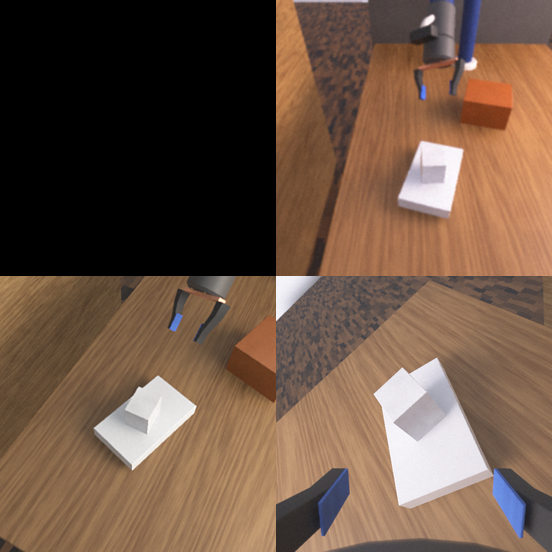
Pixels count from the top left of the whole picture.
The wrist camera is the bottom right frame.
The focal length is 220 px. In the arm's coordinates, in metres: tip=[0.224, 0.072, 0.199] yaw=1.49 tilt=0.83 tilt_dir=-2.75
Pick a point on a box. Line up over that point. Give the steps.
Box: pixel (438, 450)
Spot straight below the gripper: (483, 512)
Error right in the picture ~ -0.033 m
Error up in the picture ~ 0.062 m
Picture right, in the arm's axes = (cos(yaw), sin(yaw)) = (cos(1.49), sin(1.49)) = (0.081, 0.997)
Picture up, in the arm's axes = (-sin(yaw), cos(yaw)) = (-0.997, 0.081)
Move = error right * picture right + error up * picture up = -0.033 * (0.081, 0.997) + 0.062 * (-0.997, 0.081) = (-0.064, -0.028) m
New position = tip + move = (0.224, 0.072) + (-0.064, -0.028) = (0.160, 0.044) m
Distance to move = sqrt((-0.064)**2 + (-0.028)**2) = 0.070 m
Lined up to begin with (within 0.02 m)? 0.070 >= 0.02, so no
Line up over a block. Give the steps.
Block: pixel (409, 405)
Spot straight below the gripper: (483, 512)
Error right in the picture ~ -0.040 m
Error up in the picture ~ 0.091 m
Picture right, in the arm's axes = (cos(yaw), sin(yaw)) = (cos(1.49), sin(1.49)) = (0.081, 0.997)
Picture up, in the arm's axes = (-sin(yaw), cos(yaw)) = (-0.997, 0.081)
Move = error right * picture right + error up * picture up = -0.040 * (0.081, 0.997) + 0.091 * (-0.997, 0.081) = (-0.094, -0.033) m
New position = tip + move = (0.224, 0.072) + (-0.094, -0.033) = (0.130, 0.039) m
Distance to move = sqrt((-0.094)**2 + (-0.033)**2) = 0.100 m
Lined up to begin with (within 0.02 m)? 0.100 >= 0.02, so no
